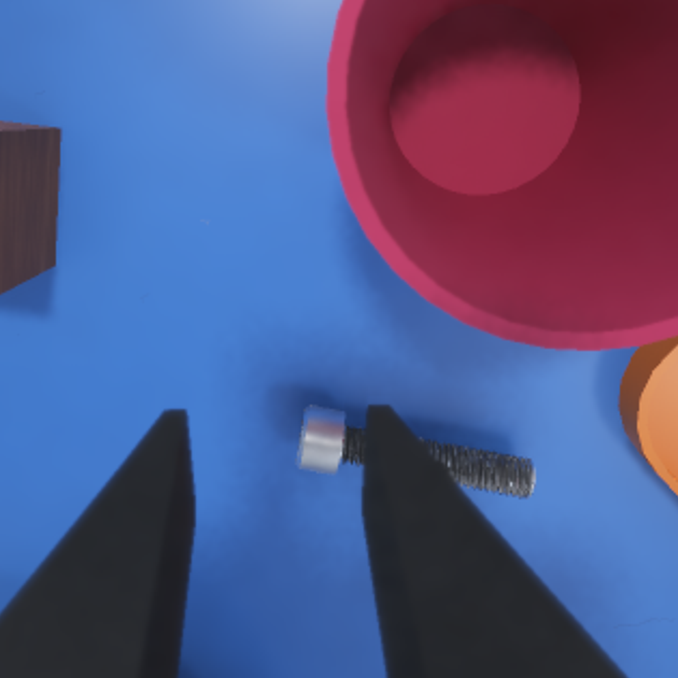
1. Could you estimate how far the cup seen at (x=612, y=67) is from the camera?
Around 0.157 m.
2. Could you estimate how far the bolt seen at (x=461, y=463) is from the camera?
Around 0.201 m.
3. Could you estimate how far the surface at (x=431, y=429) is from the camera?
Around 0.211 m.
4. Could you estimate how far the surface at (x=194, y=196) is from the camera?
Around 0.188 m.
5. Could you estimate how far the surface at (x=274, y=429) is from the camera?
Around 0.212 m.
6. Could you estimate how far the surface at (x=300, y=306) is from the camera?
Around 0.198 m.
